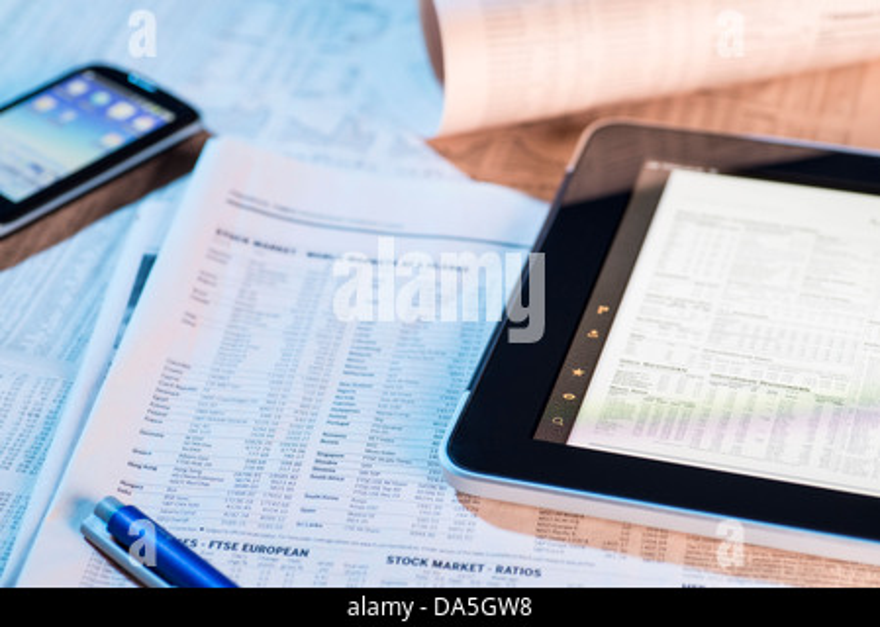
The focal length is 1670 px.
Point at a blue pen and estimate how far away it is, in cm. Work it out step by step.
Location: (147, 549)
Opposite edges: (89, 516), (236, 586)
Size in pixels = sqrt((236 - 89)^2 + (586 - 516)^2) = 163 px
True size ≈ 4.5 cm
Depth = focal length * true size / size in pixels = 1670 * 4.5 / 163 = 46.1 cm
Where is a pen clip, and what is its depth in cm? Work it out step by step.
Location: (118, 553)
Opposite edges: (83, 522), (171, 586)
Size in pixels = sqrt((171 - 83)^2 + (586 - 522)^2) = 109 px
True size ≈ 3.0 cm
Depth = focal length * true size / size in pixels = 1670 * 3.0 / 109 = 46.0 cm
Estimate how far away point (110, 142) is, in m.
0.594
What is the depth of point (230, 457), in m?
0.491
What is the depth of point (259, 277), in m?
0.551
